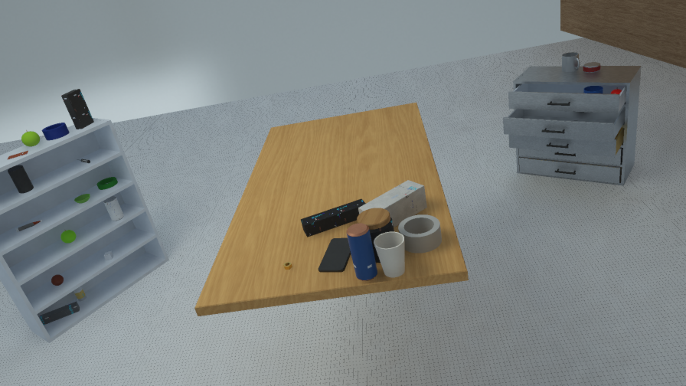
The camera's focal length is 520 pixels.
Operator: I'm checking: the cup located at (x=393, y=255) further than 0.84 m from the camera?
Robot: yes
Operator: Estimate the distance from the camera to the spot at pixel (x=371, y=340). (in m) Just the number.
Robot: 2.18
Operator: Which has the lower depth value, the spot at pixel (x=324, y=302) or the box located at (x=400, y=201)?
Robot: box located at (x=400, y=201)
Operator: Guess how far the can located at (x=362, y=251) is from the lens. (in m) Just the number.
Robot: 1.20
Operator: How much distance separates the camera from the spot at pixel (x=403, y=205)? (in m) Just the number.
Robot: 1.43
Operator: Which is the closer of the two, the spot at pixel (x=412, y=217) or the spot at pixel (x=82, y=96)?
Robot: spot at pixel (x=412, y=217)
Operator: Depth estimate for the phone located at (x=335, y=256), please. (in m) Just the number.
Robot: 1.35
